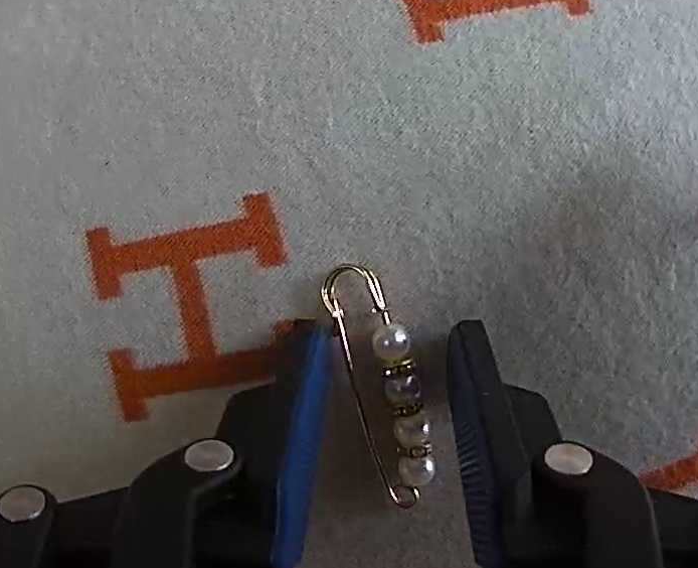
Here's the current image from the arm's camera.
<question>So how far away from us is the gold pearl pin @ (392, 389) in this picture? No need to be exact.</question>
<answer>13 cm</answer>
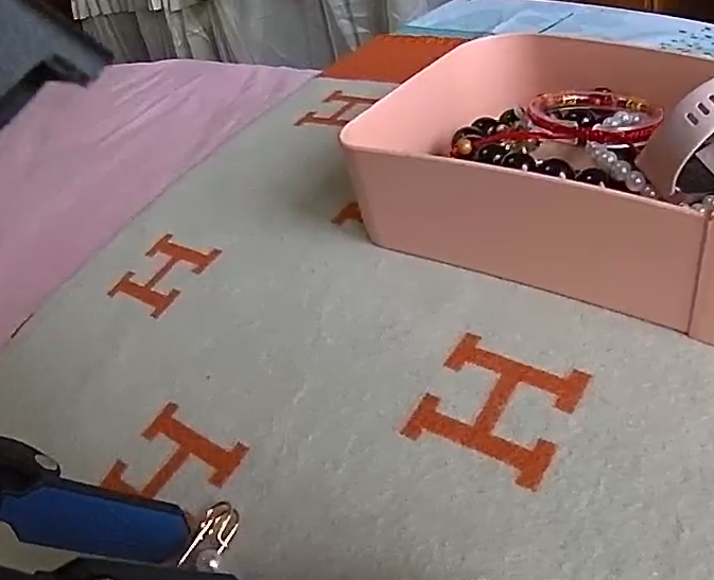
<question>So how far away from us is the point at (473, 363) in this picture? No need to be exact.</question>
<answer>20 cm</answer>
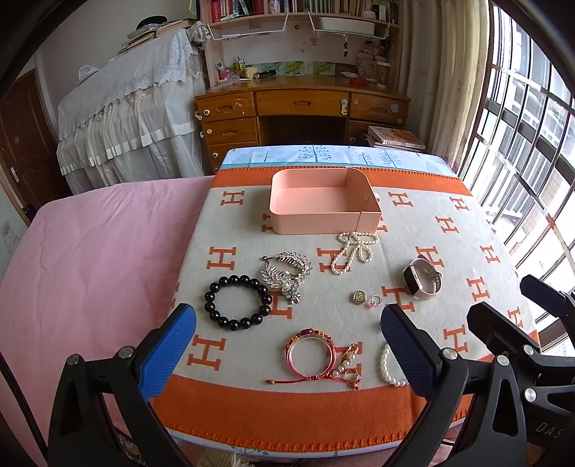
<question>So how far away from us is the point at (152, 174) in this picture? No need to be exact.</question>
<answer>123 cm</answer>
